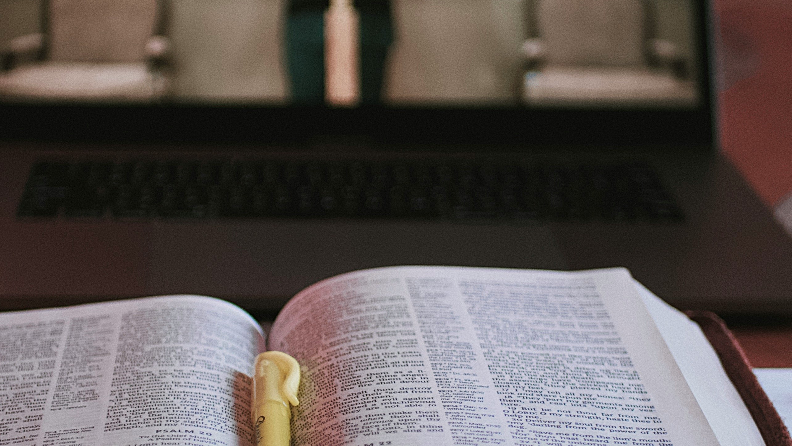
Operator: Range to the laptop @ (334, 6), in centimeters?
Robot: 68.8 cm
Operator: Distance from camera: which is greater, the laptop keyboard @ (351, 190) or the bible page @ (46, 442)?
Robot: the laptop keyboard
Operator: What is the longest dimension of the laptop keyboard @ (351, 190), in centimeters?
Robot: 28.5 cm
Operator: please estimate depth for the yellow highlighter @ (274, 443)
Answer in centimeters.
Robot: 39.6 cm
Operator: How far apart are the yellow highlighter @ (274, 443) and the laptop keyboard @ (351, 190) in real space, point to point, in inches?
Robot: 9.3 in
